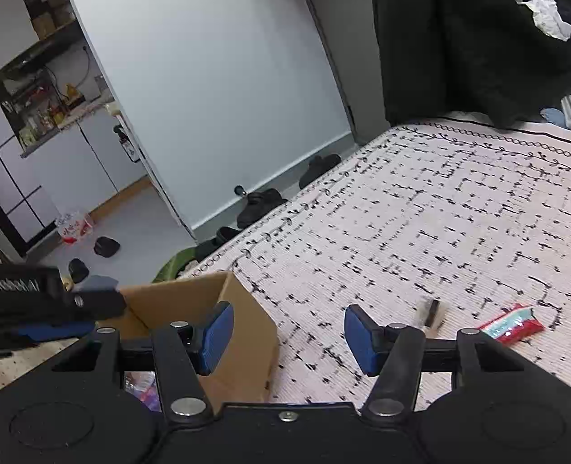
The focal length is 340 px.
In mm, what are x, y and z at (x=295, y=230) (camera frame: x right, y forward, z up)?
(12, 420, 2)

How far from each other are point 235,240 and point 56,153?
2.225m

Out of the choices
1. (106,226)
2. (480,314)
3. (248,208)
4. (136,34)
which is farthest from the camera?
(106,226)

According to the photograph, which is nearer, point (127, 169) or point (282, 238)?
point (282, 238)

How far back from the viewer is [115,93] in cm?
103.9

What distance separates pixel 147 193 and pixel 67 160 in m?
0.676

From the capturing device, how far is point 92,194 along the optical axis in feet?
7.128

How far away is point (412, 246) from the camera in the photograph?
1.040ft

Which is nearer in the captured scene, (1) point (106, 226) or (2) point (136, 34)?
(2) point (136, 34)

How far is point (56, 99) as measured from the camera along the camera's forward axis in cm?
208.8

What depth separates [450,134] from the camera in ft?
1.441

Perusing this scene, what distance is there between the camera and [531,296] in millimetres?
214

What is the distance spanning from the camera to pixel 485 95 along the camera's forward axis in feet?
1.250

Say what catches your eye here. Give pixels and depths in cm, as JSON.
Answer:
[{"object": "red wrapped snack", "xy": [511, 325], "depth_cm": 19.4}]

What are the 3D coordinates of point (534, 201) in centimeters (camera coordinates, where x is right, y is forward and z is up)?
(25.9, 28.0, 3.1)

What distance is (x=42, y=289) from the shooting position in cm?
10.4

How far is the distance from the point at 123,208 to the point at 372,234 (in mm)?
2192

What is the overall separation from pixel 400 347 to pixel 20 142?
9.869 ft
